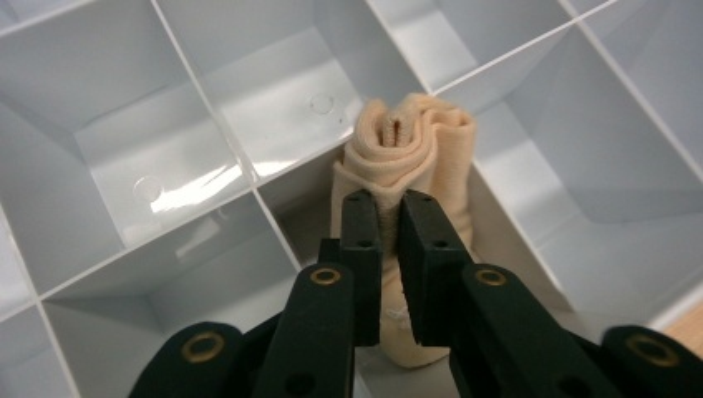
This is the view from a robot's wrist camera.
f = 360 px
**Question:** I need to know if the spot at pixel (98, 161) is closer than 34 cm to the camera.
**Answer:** Yes.

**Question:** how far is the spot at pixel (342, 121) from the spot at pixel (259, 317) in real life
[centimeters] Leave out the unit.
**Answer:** 9.2

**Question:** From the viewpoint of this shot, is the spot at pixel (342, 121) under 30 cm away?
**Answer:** Yes.

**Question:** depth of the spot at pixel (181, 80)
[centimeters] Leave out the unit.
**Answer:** 16.2

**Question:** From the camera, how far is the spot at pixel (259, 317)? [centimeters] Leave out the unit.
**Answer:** 14.5

